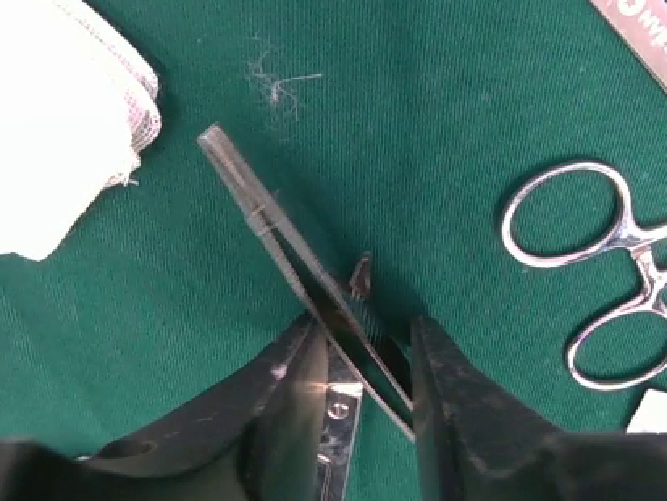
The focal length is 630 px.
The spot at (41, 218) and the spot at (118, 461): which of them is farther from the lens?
spot at (41, 218)
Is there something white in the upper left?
Yes, a white cloth or pad is in the upper left.
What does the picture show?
A dark two-fingered gripper is over metal tweezers on a green cloth, with scissor-like handles to the right and a white cloth or pad at the upper left.
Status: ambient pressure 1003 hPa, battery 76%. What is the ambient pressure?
1003 hPa
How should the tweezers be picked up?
Gently, avoiding bending the tips.
